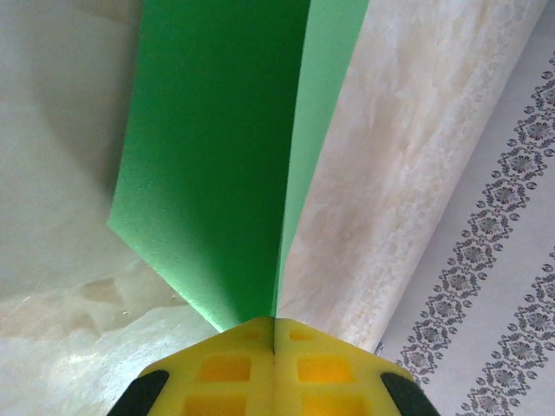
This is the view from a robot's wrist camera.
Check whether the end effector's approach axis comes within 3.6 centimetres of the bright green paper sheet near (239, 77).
No.
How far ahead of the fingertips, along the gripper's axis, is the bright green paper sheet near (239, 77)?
0.012 metres.
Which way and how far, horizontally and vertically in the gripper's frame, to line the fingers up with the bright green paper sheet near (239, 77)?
0.008 metres to the left; 0.065 metres up.
